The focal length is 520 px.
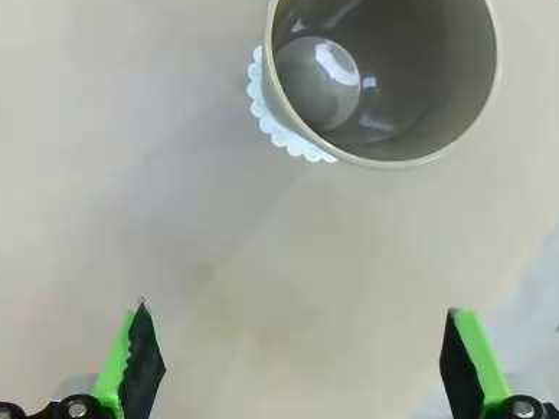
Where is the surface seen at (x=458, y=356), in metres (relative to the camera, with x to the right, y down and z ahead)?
(0.043, 0.036, 0.119)

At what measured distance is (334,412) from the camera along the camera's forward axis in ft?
1.175

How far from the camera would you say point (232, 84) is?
1.040ft

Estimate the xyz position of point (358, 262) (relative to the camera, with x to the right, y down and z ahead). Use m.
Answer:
(0.052, 0.036, 0.343)

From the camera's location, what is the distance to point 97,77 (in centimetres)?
30.8

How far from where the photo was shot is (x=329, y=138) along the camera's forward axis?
12.05 inches

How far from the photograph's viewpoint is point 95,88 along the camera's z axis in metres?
0.309

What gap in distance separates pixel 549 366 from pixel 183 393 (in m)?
1.423

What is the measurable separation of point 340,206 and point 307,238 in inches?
1.16

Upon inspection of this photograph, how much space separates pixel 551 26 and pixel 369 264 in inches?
8.66

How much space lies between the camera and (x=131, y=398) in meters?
0.112

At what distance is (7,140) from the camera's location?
0.308 m

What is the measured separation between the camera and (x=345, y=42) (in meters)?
0.306

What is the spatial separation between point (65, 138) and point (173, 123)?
71mm

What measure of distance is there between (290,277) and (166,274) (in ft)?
0.264

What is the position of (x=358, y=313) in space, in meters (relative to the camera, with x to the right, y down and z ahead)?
(0.053, 0.071, 0.348)

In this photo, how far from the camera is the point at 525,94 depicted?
0.335 meters
